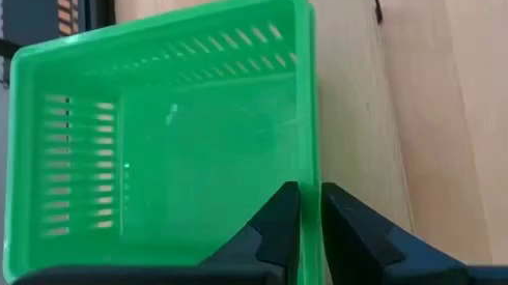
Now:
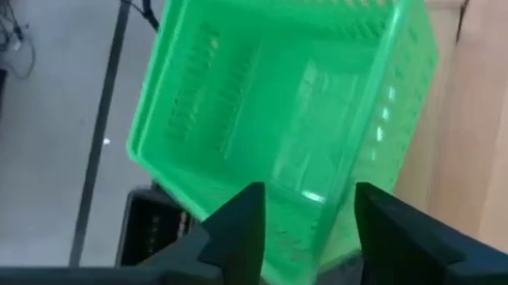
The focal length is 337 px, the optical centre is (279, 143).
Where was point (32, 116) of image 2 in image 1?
[3, 235]
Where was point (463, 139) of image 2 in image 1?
[429, 126]
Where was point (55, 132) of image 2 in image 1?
hidden
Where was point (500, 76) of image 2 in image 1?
[443, 42]
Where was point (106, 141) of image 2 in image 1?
hidden
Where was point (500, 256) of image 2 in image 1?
on the gripper
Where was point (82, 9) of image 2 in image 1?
hidden
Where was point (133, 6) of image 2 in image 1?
hidden
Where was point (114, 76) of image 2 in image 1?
hidden
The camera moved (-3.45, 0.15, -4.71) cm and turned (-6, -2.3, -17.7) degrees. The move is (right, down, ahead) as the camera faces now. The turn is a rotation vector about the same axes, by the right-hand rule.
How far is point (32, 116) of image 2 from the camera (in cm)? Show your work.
Same point in image 1: (3, 235)
Lens distortion: small
With the camera's turn undone = (3, 235) rotated by (6, 2.3, 17.7) degrees = (18, 114)
Disparity in x = 18 − 32 = -14 px
Pixels from centre = 18 − 279 = -261 px
Depth = (focal length × move right − pixels from centre × move ahead) ÷ disparity = (337 × (-3.45) − (-261) × (-4.71)) ÷ (-14) = (-1162.65 − 1229.31) ÷ (-14) = -2391.96 ÷ (-14) = 170.9 cm
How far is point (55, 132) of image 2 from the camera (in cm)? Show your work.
Same point in image 1: hidden, so can't triangulate
Estimated depth ≈ 163.4 cm
